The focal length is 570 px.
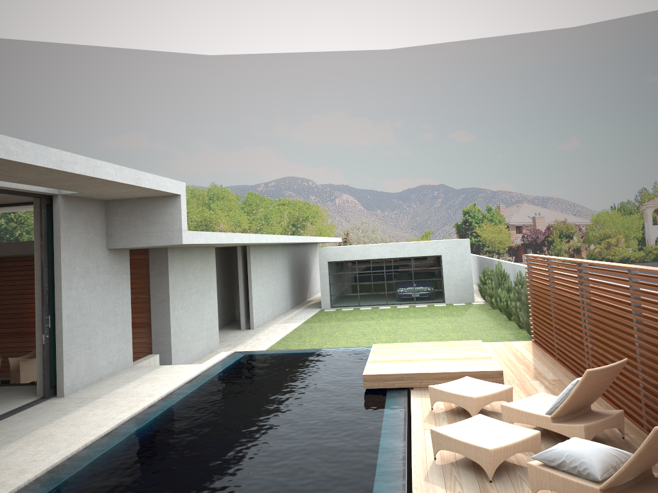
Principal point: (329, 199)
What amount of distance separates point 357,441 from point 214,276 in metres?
10.8

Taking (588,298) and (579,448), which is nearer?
(579,448)

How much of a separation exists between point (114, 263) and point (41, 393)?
8.64ft

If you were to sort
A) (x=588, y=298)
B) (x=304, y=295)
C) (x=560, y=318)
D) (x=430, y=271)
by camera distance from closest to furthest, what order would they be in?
(x=588, y=298) → (x=560, y=318) → (x=430, y=271) → (x=304, y=295)

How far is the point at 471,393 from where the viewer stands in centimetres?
683

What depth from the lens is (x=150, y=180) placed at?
30.6ft

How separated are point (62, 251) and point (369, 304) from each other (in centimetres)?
1793

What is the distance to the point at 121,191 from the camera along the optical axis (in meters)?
9.51

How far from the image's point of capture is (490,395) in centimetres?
678

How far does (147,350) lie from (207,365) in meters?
3.30

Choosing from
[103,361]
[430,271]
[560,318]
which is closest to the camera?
[560,318]

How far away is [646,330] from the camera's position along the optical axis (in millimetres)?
6016

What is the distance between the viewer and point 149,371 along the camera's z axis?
1072 centimetres

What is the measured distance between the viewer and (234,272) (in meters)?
23.1

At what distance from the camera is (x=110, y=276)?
423 inches

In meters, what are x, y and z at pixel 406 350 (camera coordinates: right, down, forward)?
(1.36, 2.67, 10.00)

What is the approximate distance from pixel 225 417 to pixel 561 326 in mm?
5481

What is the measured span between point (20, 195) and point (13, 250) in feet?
8.81

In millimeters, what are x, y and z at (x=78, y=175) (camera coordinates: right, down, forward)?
(-3275, -305, 7430)

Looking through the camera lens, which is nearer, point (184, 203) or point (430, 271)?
point (184, 203)

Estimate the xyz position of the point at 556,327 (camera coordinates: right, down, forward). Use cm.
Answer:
(385, 218, 963)

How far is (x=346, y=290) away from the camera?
84.8 ft

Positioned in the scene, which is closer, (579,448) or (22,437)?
(579,448)
